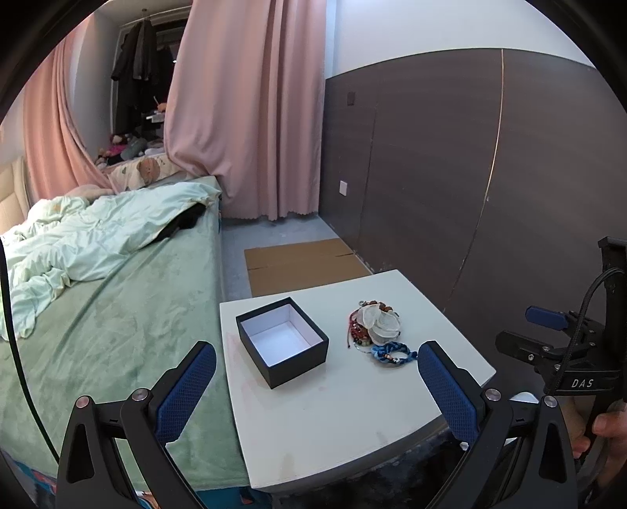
**What is the direct line distance between the dark wall panel located at 470,176 and pixel 185,210 in meters? Number only.**
1.00

**the dark wall panel located at 470,176 or the open black box located at 283,341 nearer to camera**
open black box

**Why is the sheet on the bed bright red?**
The sheet isn't red; it's a pale green.

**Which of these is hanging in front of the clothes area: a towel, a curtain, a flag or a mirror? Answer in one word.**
Curtain

**How much is the distance from the bed located at 117,313 to pixel 330,139 in meters? Number only.**
1.66

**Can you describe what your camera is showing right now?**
I see a bedroom with a green-covered bed, pink curtains and a white table holding an open box and a small pile of accessories, with gripper jaws in the foreground.

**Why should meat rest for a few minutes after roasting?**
Resting helps the meat hold on to its juices when it's cut.

